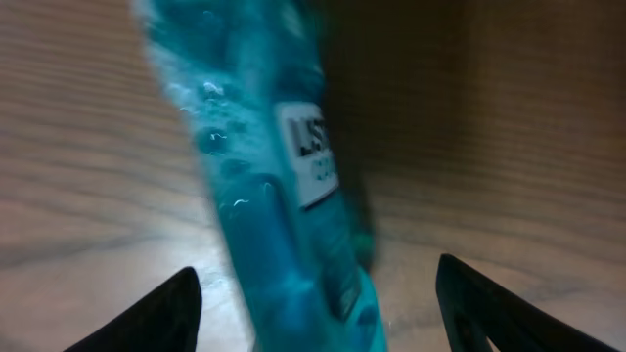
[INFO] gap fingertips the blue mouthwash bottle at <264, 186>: 4.2 centimetres
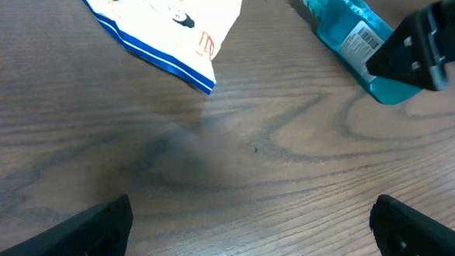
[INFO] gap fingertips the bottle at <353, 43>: 25.4 centimetres
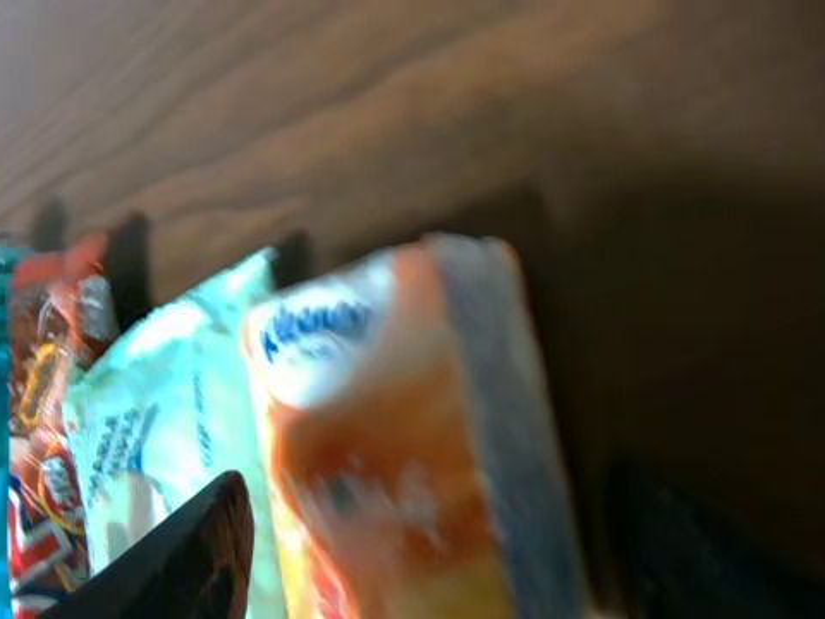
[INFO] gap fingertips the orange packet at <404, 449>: 1.4 centimetres
